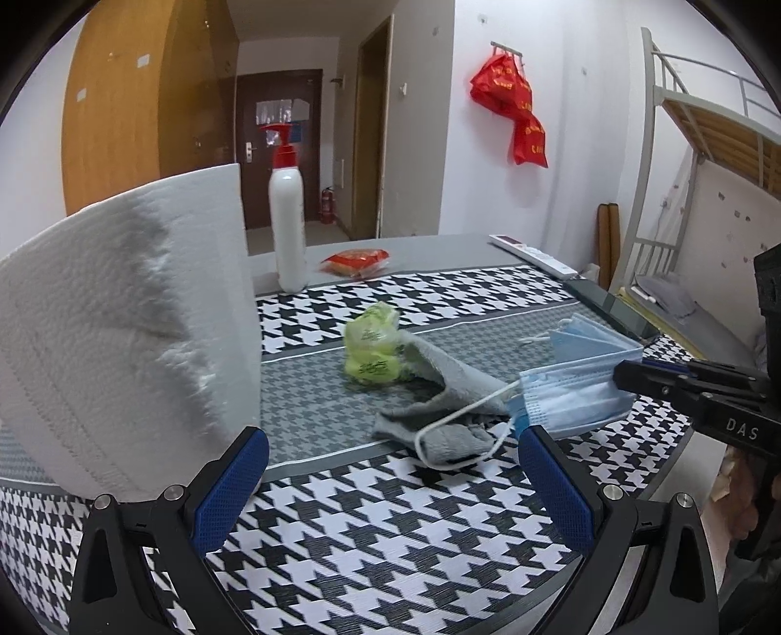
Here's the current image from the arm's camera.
**What's the scrunched yellow-green plastic wrapper's width? (Unit: centimeters) Reply in plain English.**
The width across the scrunched yellow-green plastic wrapper works out to 3.8 centimeters.

**I want to know how far the hanging red bag is from the camera. (Unit: centimeters) Reply in plain English.**
The hanging red bag appears at a camera distance of 100.6 centimeters.

**Distance between the scrunched yellow-green plastic wrapper at (371,352) and the hanging red bag at (513,108) please
(Unit: centimeters) Reply in plain English.**
The distance from the scrunched yellow-green plastic wrapper to the hanging red bag is 146.6 centimeters.

